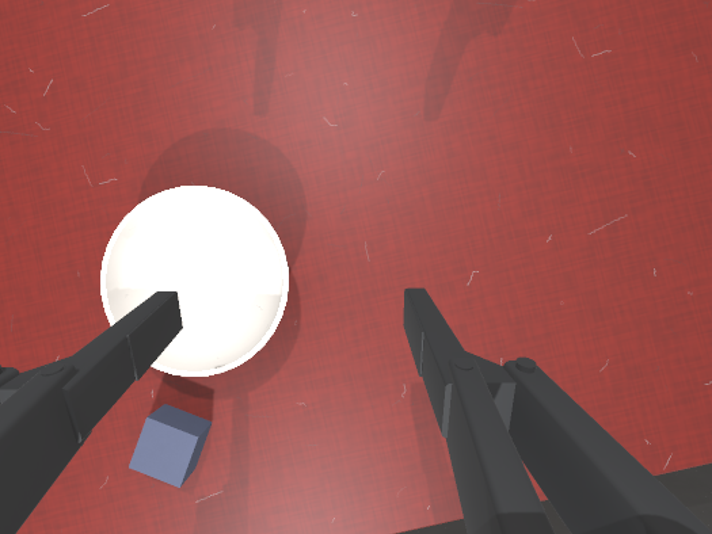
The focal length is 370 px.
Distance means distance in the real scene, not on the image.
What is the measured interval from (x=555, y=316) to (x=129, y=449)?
0.939 ft

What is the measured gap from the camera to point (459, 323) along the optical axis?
0.776 feet

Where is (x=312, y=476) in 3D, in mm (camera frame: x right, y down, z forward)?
(-28, 133, 240)

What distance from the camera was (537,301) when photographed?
236 mm

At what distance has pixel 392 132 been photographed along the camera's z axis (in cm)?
23.5

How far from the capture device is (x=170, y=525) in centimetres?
24.2

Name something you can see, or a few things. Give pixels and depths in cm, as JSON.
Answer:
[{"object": "block", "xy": [170, 445], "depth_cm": 22.0}, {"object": "bowl", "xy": [205, 274], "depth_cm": 23.4}]

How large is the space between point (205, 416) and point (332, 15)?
27.3 cm

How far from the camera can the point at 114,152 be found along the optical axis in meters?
0.24

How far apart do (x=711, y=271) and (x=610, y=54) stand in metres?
0.15

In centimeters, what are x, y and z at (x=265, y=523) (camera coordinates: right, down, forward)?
(-5.8, 16.4, 24.1)

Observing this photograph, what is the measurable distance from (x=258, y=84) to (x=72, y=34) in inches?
5.13

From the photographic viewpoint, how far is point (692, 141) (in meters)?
0.23

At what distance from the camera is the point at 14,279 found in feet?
0.79

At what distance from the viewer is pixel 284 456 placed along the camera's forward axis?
0.24 metres
